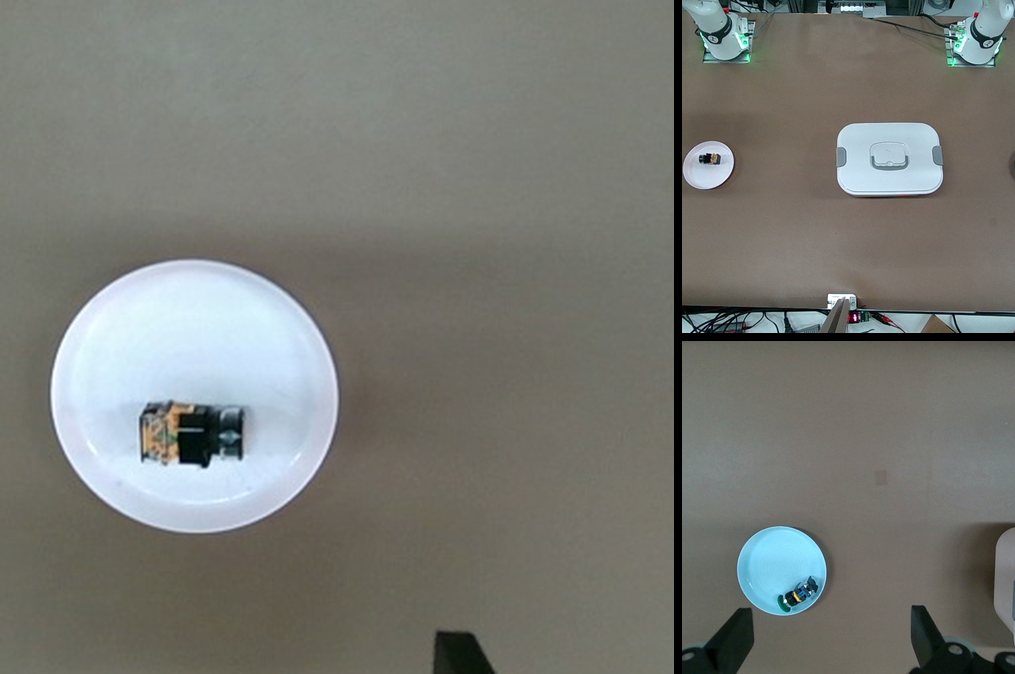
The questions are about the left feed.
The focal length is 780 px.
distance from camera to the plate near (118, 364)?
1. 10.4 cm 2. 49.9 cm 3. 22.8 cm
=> 2
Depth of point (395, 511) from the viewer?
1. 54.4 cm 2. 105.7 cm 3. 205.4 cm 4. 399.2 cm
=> 1
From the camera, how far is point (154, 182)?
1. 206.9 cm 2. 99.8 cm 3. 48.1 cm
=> 3
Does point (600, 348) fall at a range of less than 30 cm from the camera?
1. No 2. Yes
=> 1
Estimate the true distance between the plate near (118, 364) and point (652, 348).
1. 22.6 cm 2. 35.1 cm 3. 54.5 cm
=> 2
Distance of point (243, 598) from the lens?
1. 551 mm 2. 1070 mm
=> 1
